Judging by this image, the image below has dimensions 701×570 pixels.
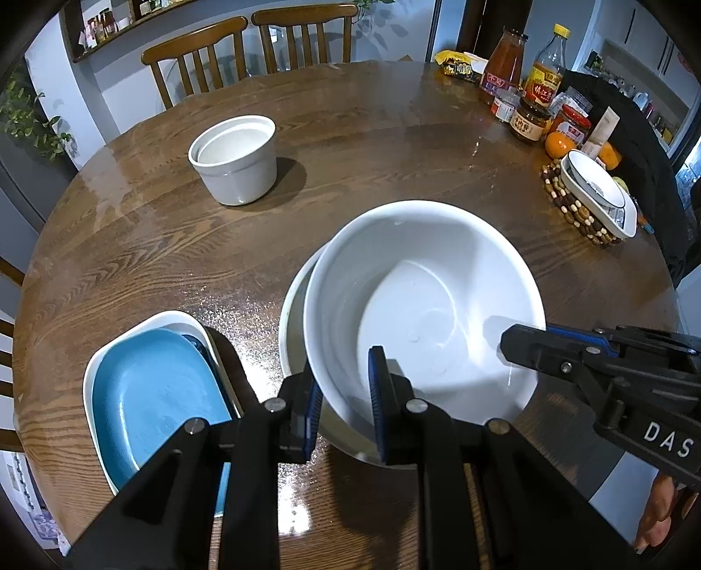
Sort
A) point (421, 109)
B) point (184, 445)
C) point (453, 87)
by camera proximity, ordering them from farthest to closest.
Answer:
point (453, 87), point (421, 109), point (184, 445)

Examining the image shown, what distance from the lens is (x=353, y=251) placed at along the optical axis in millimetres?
126

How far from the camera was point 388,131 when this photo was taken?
0.311 meters

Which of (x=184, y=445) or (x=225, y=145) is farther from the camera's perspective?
(x=225, y=145)

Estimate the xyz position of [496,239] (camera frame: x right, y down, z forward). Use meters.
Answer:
(0.075, -0.025, 0.124)

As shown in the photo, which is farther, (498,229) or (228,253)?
(498,229)

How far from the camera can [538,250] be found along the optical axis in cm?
23.6

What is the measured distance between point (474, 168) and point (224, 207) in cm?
29.3

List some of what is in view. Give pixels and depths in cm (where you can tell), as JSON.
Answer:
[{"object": "white dish", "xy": [94, 364]}, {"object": "large white bowl", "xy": [421, 298], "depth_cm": 15.3}, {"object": "wooden table", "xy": [394, 145], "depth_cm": 29.7}, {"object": "white pot", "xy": [237, 158], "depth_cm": 18.6}, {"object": "patterned oval dish", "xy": [600, 193]}, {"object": "beaded trivet", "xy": [570, 211], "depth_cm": 26.0}]

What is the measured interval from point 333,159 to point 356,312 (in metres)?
0.208

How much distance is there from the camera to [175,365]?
0.154m

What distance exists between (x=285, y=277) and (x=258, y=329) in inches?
1.86

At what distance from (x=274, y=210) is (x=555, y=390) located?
0.306 metres

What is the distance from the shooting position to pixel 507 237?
0.240 meters

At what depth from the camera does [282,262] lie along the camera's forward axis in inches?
8.48

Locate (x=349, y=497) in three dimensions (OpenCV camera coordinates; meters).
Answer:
(-0.002, 0.140, 0.138)

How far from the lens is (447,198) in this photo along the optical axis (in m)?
0.258

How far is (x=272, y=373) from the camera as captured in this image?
0.176 metres
